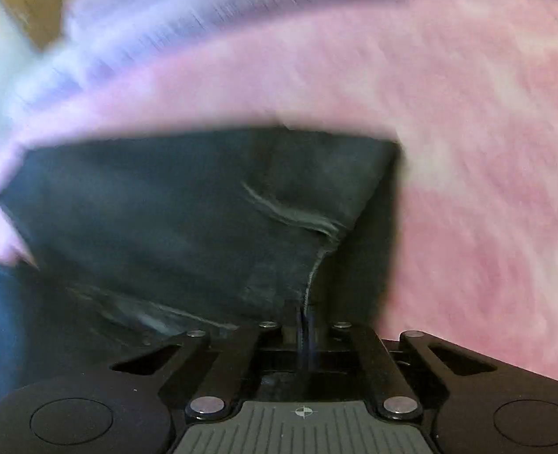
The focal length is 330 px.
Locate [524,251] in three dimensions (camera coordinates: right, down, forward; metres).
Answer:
(0.147, 0.014, 0.157)

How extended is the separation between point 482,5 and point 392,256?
1.319 ft

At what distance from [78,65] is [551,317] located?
42.60 inches

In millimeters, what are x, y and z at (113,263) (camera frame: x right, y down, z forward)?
(-160, 34, 288)

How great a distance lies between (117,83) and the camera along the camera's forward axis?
60.6 cm

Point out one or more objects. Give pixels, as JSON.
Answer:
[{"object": "jeans", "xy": [181, 208]}]

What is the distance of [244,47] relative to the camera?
442mm

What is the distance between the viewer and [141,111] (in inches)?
18.02

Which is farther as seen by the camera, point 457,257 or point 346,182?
point 346,182

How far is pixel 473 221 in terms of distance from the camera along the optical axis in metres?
0.182

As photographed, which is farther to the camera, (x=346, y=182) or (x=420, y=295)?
(x=346, y=182)

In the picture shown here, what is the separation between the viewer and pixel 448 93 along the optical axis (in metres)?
0.248

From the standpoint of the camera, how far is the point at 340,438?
48 millimetres

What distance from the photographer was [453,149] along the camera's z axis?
0.216 meters

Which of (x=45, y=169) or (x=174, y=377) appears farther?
(x=45, y=169)

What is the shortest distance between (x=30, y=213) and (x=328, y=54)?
0.524 meters

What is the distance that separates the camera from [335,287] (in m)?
0.193

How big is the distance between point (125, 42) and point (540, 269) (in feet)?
2.820
